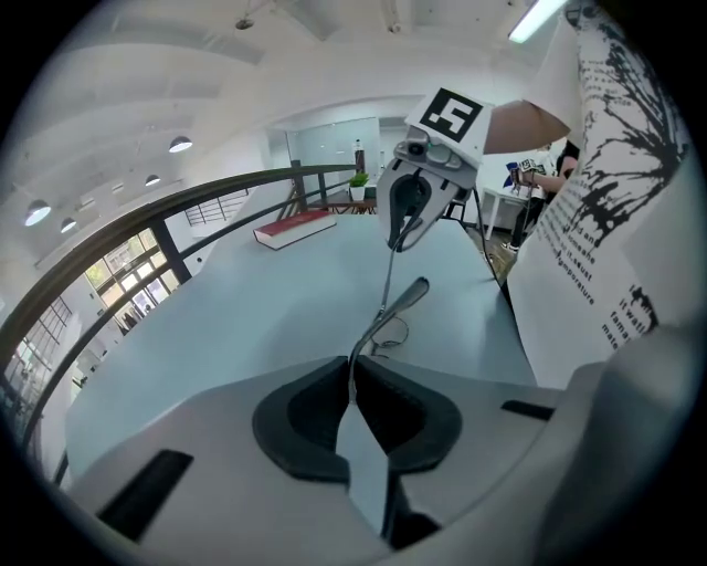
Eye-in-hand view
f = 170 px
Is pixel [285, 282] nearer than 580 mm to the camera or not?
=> Yes
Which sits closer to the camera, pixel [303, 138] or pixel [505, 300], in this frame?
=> Pixel [505, 300]
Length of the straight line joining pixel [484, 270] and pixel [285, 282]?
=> 462 mm
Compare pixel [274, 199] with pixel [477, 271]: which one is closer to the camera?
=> Pixel [477, 271]
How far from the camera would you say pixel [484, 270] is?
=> 332 mm
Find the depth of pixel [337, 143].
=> 4216 mm
